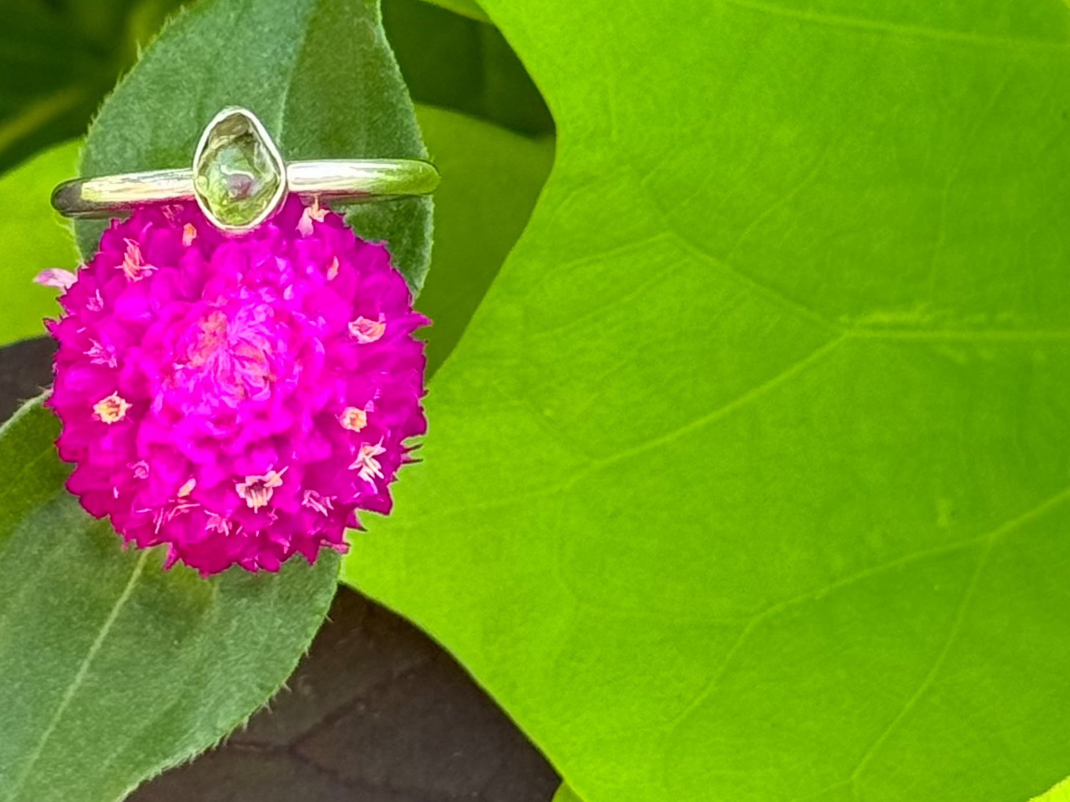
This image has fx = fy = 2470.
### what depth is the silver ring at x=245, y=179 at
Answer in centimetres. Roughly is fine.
13 cm

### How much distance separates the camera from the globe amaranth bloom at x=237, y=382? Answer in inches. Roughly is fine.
5 in

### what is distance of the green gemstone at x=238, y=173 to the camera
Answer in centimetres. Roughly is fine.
13 cm

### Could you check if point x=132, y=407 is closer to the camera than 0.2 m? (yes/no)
Yes

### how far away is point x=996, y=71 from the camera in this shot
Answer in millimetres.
144 mm

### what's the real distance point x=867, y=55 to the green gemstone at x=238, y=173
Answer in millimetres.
39 mm

